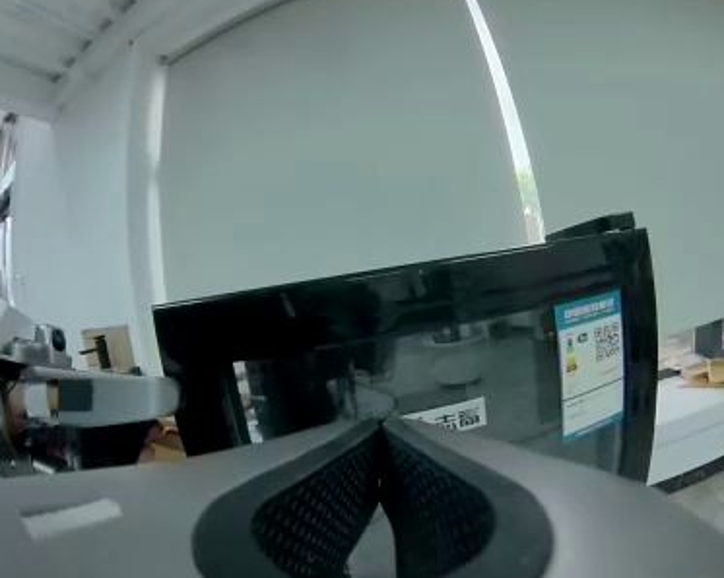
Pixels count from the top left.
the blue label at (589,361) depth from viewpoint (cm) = 19.7
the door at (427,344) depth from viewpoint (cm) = 17.0
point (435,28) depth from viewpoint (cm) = 98.8
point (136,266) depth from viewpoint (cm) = 134.9
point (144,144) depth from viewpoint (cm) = 138.6
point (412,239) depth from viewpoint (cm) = 108.3
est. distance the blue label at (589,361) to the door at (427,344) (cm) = 15.0
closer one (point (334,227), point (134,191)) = point (334,227)
